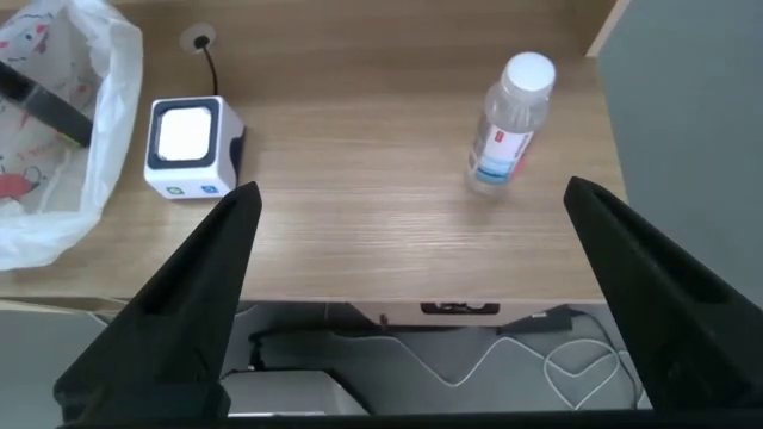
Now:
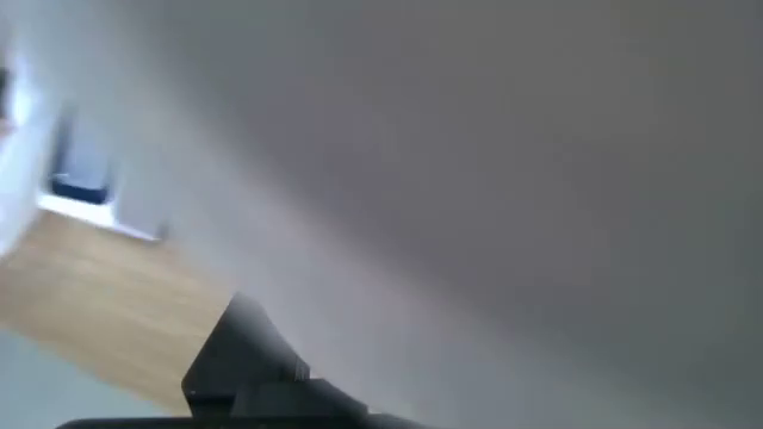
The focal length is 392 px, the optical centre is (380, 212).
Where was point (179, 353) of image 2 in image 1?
[270, 259]
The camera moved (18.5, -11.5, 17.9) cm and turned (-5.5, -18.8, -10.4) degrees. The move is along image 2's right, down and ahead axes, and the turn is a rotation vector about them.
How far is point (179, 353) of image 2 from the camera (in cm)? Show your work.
In image 1: (270, 259)
Lens distortion: small
With the camera's turn undone = (270, 259) rotated by (5.5, 18.8, 10.4) degrees = (398, 212)
Disparity in x = 398 - 179 = 219 px
Pixels from centre = 398 - 380 = 18 px
Depth = (focal length · move right - pixels from centre · move ahead) / disparity = (392 · 18.5 - 18 · 17.9) / 219 = (7252 - 322.2) / 219 = 6929.8 / 219 = 31.6 cm
